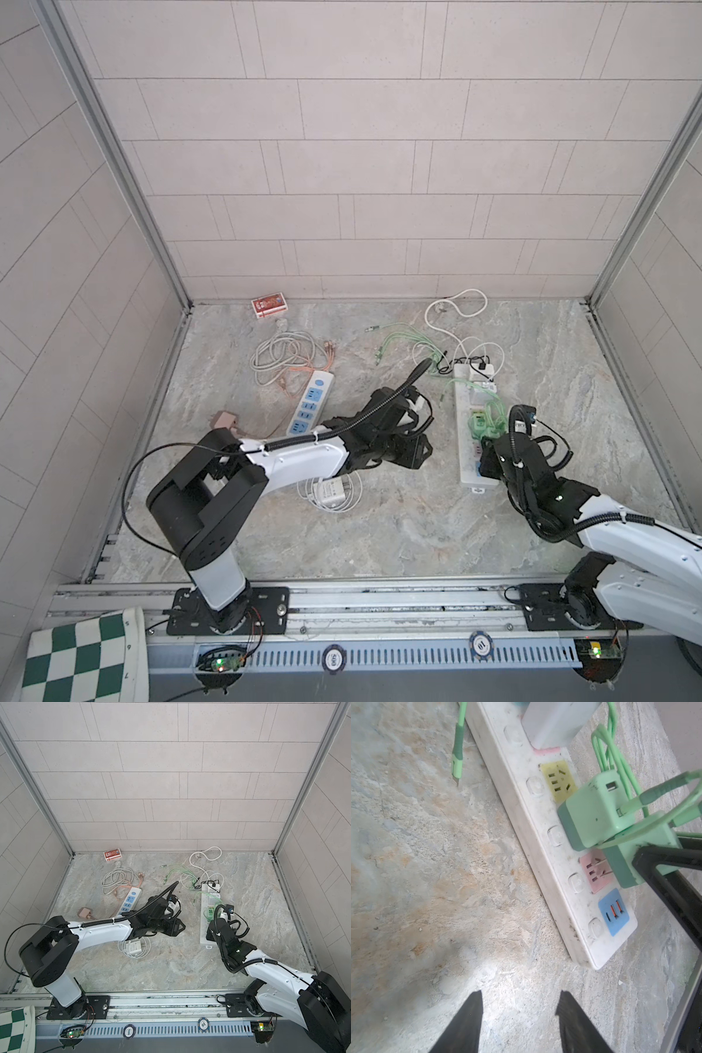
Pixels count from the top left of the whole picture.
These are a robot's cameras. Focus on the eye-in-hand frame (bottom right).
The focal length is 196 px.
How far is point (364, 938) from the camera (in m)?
0.124
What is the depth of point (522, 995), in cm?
16.8
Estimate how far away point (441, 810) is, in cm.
15.8
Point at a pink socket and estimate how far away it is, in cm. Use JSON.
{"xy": [593, 872], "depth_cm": 18.6}
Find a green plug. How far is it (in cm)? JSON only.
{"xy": [626, 855], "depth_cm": 15.3}
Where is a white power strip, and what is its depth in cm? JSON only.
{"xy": [553, 872], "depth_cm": 16.4}
